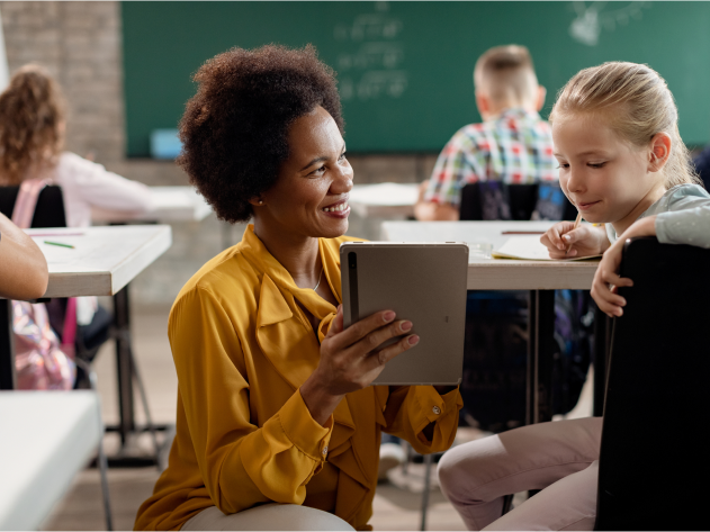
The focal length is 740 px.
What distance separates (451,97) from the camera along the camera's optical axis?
4.65m

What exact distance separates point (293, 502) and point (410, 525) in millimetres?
1148

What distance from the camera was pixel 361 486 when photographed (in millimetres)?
1098

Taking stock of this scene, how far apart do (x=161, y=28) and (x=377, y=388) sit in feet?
12.9

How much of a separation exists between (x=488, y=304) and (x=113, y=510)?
48.2 inches

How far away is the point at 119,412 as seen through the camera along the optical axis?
252 centimetres

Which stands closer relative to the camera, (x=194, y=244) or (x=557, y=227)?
(x=557, y=227)

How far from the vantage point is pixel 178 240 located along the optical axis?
15.8 feet

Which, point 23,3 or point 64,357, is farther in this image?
point 23,3

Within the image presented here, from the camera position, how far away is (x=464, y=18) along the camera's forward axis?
4589 millimetres

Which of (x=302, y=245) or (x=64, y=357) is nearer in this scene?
(x=302, y=245)

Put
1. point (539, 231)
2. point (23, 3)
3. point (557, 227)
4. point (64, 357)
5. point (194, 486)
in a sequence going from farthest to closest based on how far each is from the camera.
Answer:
1. point (23, 3)
2. point (64, 357)
3. point (539, 231)
4. point (557, 227)
5. point (194, 486)

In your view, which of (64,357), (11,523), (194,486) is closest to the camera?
(11,523)

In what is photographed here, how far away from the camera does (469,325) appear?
2100mm

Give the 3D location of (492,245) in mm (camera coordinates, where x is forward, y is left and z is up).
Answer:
(1415, -265, 39)

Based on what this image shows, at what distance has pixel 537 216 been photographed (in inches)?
82.0

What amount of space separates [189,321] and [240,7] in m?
3.96

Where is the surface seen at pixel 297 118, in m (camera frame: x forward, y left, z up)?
(1.09, 0.09, 0.22)

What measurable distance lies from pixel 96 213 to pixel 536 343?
1754 millimetres

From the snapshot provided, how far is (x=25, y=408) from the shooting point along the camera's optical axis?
340 mm

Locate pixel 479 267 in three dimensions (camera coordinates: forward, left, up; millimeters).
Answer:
(1198, -204, -2)

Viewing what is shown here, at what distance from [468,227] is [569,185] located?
2.13 feet

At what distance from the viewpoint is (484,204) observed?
82.7 inches
